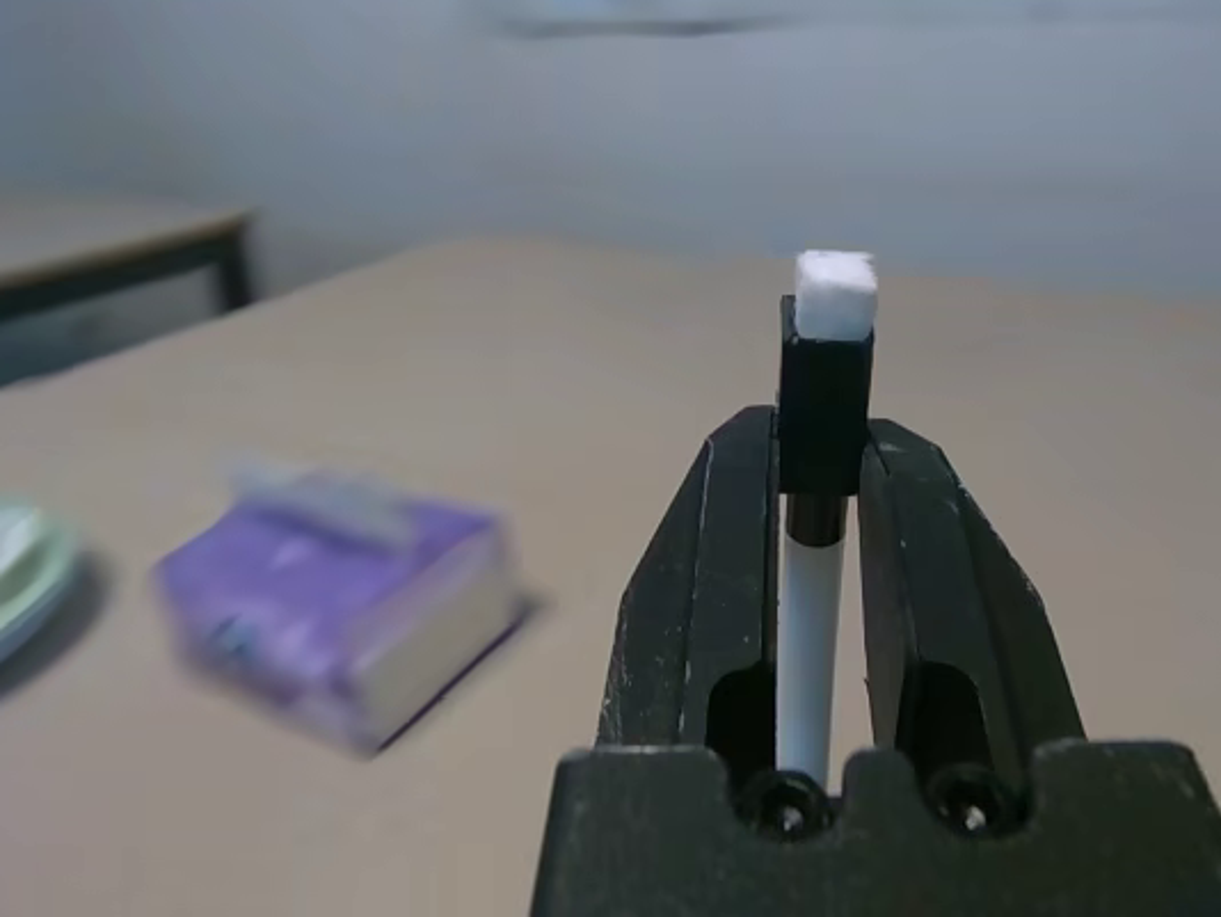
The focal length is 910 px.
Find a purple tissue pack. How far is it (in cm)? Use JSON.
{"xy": [344, 630], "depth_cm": 35.1}
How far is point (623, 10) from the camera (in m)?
1.493
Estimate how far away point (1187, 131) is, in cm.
126.4
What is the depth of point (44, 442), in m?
0.622
